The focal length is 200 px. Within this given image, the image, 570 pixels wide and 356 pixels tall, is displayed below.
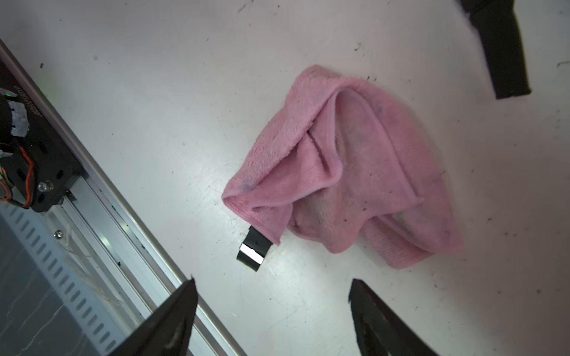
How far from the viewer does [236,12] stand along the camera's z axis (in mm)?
189

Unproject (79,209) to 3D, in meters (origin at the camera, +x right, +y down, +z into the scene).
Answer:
(-0.220, 0.033, 0.224)

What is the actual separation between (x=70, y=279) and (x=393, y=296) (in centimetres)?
33.9

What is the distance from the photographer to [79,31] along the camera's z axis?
0.716 feet

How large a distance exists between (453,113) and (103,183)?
0.344 metres

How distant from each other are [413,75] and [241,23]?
0.523ft

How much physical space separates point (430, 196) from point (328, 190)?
7.4cm

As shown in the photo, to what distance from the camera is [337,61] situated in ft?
0.578

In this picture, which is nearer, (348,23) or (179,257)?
(348,23)

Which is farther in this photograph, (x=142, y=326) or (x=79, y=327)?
(x=79, y=327)

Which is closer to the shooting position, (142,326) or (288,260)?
(142,326)

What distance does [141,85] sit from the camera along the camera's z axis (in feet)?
0.681

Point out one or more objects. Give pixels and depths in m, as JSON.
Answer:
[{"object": "crumpled pink cloth", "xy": [339, 166], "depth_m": 0.135}]

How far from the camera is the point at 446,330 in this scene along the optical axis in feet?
0.554

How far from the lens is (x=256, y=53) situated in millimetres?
187

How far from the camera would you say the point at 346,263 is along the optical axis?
0.592 feet

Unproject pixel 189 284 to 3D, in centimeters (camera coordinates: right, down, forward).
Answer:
(-3.6, 4.1, 8.3)

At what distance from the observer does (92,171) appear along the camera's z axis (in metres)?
0.220
